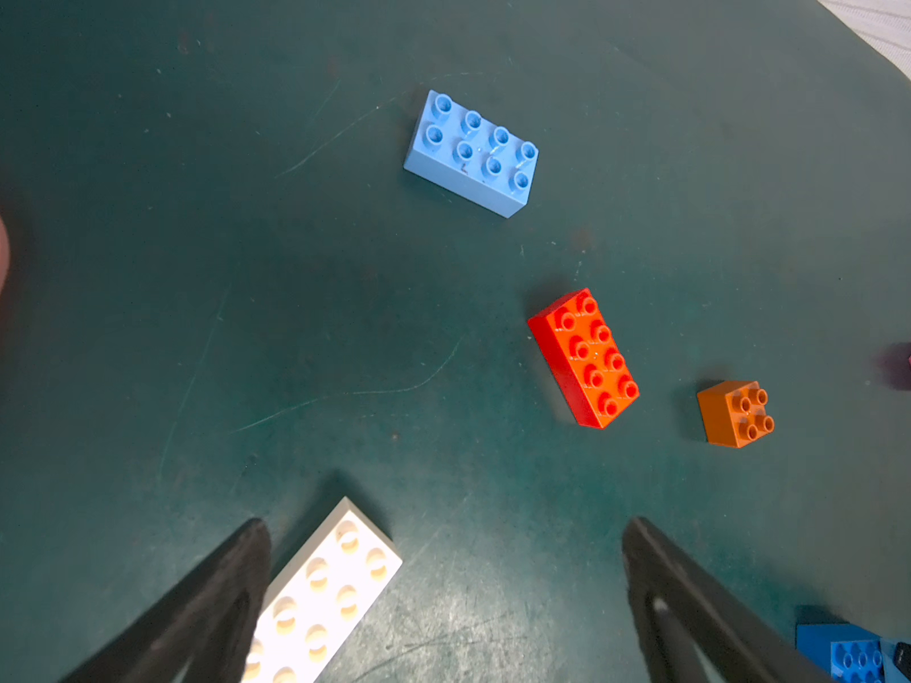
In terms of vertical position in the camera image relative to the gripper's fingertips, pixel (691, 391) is further up.
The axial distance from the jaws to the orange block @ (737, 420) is 11.9 cm.
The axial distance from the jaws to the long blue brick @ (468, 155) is 13.7 cm.
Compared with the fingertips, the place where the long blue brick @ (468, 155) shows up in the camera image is higher.
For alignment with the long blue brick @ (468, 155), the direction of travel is right.
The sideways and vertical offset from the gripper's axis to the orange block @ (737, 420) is 17.4 cm to the right and 5.9 cm down.
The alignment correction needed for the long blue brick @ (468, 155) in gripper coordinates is 1.0 cm to the right and 7.7 cm up.
